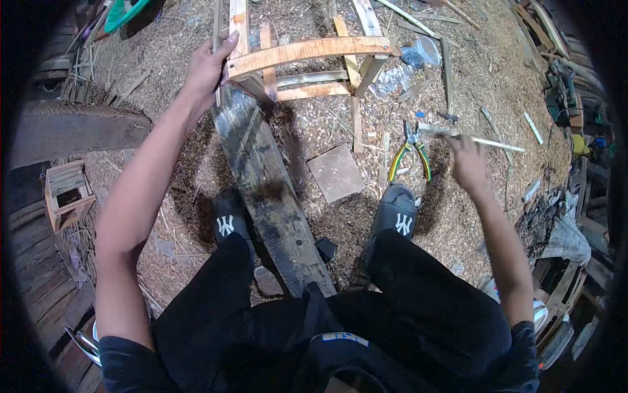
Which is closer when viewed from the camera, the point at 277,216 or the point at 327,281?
the point at 277,216

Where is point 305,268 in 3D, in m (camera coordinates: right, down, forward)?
(-0.030, 0.172, 0.510)

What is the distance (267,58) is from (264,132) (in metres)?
0.211

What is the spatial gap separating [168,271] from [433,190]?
977 mm

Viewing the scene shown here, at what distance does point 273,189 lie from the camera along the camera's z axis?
0.450m

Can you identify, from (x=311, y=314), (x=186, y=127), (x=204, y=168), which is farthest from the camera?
(x=204, y=168)

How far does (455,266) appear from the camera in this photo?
24.14 inches

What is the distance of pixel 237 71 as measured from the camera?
219 millimetres

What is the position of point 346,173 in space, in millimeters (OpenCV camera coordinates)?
(71, -70, 483)

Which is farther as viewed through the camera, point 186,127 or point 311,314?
point 311,314

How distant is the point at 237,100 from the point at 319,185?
11.36 inches

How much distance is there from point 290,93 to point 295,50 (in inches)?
9.53

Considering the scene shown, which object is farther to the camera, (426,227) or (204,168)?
(426,227)

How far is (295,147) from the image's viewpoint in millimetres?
487

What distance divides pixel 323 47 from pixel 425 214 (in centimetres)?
53.3

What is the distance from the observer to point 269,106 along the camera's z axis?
1.451ft

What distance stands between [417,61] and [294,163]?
0.448 m

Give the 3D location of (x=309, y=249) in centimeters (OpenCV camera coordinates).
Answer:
(-1.9, 11.6, 49.5)

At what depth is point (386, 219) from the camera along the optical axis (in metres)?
0.509

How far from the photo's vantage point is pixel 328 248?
1.801 ft

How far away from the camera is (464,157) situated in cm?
35.5

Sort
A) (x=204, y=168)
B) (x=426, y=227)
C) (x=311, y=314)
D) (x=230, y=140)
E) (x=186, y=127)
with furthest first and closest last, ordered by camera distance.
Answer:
1. (x=426, y=227)
2. (x=204, y=168)
3. (x=230, y=140)
4. (x=311, y=314)
5. (x=186, y=127)

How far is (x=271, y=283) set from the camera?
1.845ft
